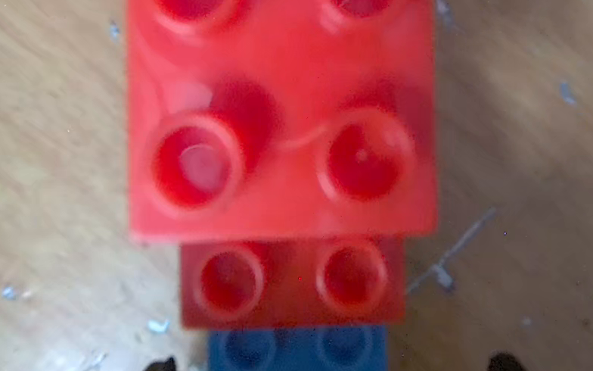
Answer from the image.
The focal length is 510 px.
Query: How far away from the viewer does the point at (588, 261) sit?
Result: Roughly 11.3 cm.
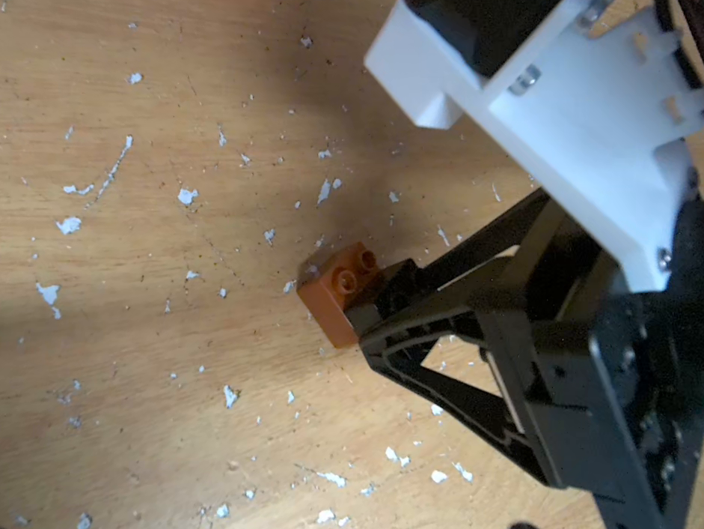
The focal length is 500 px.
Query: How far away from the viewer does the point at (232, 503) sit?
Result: Roughly 18.6 cm.
